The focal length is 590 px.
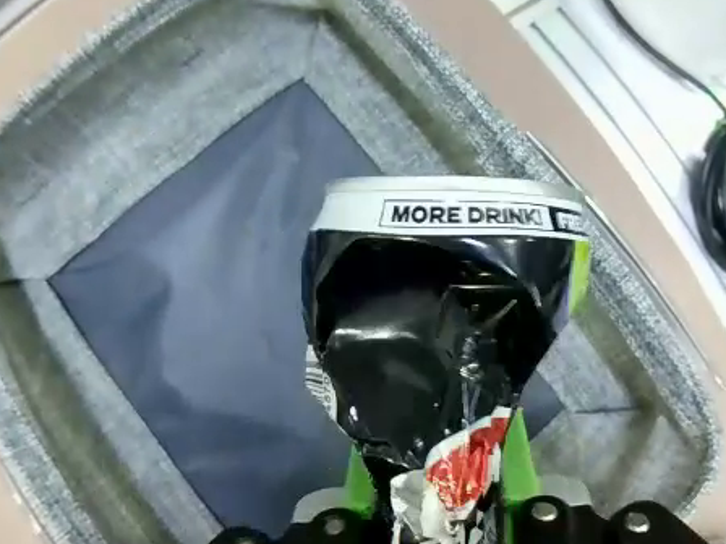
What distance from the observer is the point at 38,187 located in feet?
0.78

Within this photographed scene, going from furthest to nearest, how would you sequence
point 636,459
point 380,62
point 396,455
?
point 380,62 → point 636,459 → point 396,455

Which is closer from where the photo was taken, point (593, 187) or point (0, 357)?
point (0, 357)

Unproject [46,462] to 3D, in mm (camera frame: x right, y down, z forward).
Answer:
(-122, 73, 196)

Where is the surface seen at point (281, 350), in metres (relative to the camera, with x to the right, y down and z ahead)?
(-0.036, 0.035, 0.259)

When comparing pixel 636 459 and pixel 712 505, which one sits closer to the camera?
pixel 636 459

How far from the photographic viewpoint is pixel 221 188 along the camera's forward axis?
26.8cm

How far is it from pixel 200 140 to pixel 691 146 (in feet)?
1.20

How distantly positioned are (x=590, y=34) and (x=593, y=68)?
3.0 centimetres

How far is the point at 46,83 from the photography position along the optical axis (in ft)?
0.66

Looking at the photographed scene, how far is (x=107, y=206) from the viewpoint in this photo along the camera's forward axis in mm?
261

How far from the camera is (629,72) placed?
420 mm

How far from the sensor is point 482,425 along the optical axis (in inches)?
3.85

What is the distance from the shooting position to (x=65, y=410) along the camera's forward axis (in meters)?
0.23

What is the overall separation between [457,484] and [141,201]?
221 mm

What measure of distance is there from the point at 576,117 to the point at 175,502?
0.880 feet

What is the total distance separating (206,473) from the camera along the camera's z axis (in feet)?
0.82
